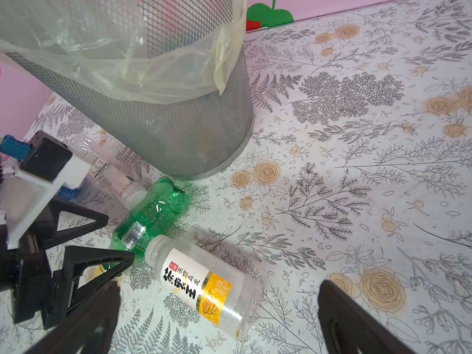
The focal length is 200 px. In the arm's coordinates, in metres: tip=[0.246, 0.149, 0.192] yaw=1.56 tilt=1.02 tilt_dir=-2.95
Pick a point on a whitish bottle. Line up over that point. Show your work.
Whitish bottle: pixel (198, 281)
Going straight down, the gripper lands at: (264, 299)
Gap right in the picture ≈ -0.061 m
Gap up in the picture ≈ 0.017 m
Picture right, in the arm's axes = (cos(yaw), sin(yaw)) = (cos(1.56), sin(1.56)) = (0.011, 1.000)
Picture up, in the arm's axes = (-sin(yaw), cos(yaw)) = (-1.000, 0.011)
Move = gap right × picture right + gap up × picture up = -0.061 × (0.011, 1.000) + 0.017 × (-1.000, 0.011) = (-0.018, -0.061) m
Goal = tip + move = (0.246, 0.149) + (-0.018, -0.061) = (0.228, 0.088) m
Length of the move = √((-0.018)² + (-0.061)²) = 0.064 m
Lined up before the move (within 0.02 m)? 0.064 ≥ 0.02, so no
